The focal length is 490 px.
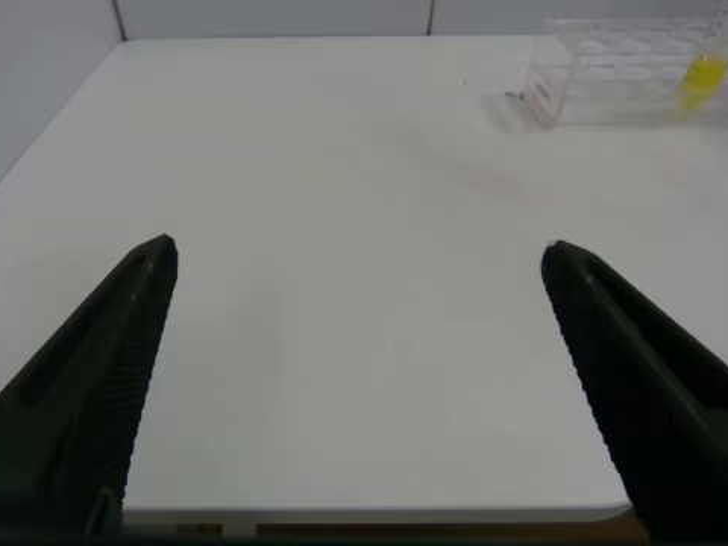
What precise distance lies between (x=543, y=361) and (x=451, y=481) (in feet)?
0.297

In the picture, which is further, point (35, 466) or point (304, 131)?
point (304, 131)

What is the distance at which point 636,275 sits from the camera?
33.3 centimetres

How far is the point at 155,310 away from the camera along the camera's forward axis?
9.7 centimetres

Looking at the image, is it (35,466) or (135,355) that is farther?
(135,355)

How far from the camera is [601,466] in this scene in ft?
0.787

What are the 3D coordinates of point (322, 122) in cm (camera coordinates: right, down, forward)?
(-4.0, -14.2, 45.9)

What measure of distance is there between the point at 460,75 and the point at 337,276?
34.2 cm

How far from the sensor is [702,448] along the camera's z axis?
73mm

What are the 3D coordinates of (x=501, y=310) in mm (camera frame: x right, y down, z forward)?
(82, 22, 305)

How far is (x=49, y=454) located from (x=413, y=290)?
26.2 cm

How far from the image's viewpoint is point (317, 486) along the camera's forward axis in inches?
8.71

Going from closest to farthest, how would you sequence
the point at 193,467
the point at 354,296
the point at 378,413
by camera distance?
the point at 193,467 < the point at 378,413 < the point at 354,296

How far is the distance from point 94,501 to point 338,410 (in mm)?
184

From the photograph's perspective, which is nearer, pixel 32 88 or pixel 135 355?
pixel 135 355

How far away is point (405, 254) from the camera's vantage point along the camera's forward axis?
0.335 metres

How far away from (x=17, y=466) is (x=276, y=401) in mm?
197

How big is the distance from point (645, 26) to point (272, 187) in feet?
1.851

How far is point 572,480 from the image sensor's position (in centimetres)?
23.3

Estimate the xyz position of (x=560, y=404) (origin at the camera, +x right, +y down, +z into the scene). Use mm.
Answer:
(99, 67, 261)

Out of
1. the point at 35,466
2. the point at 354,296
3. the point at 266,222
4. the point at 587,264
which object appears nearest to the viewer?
the point at 35,466

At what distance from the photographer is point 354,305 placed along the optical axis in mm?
300

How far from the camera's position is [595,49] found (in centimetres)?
56.7
